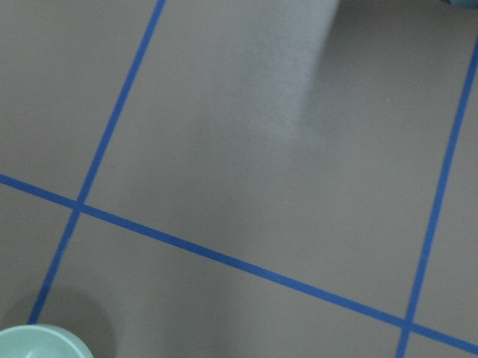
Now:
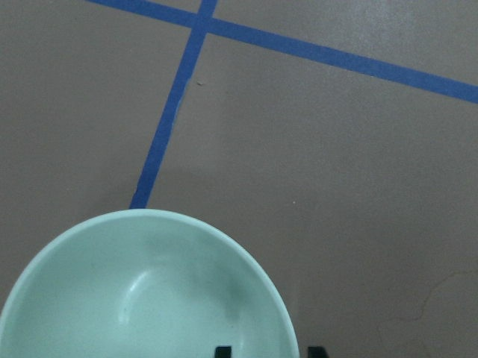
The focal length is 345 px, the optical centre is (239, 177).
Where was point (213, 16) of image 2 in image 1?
[84, 203]
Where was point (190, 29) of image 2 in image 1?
[72, 209]
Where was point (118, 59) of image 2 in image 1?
[29, 224]
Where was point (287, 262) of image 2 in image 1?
[112, 339]
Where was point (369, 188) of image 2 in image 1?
[156, 301]
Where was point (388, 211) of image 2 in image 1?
[165, 313]
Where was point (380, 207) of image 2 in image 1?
[161, 311]
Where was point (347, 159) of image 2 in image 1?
[147, 285]
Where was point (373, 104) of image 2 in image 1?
[162, 257]
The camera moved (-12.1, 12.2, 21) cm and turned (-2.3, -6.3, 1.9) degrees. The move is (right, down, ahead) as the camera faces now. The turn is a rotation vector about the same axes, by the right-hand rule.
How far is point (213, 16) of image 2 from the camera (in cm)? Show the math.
Same point in image 1: (84, 203)
Lens distortion: small
Corrected for the turn = (84, 203) rotated by (2.3, 6.3, -1.9) degrees = (129, 193)
Disparity in y = 193 - 16 = 177 px
Pixels from centre = 193 - 177 = 16 px
Depth = (focal length × move down - pixels from centre × move ahead) / disparity = (345 × 12.2 - 16 × 21) / 177 = (4209 - 336) / 177 = 3873 / 177 = 21.9 cm
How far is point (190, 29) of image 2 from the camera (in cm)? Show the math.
Same point in image 1: (72, 209)
Lens distortion: small
Corrected for the turn = (72, 209) rotated by (2.3, 6.3, -1.9) degrees = (118, 199)
Disparity in y = 199 - 29 = 170 px
Pixels from centre = 199 - 177 = 22 px
Depth = (focal length × move down - pixels from centre × move ahead) / disparity = (345 × 12.2 - 22 × 21) / 170 = (4209 - 462) / 170 = 3747 / 170 = 22.0 cm
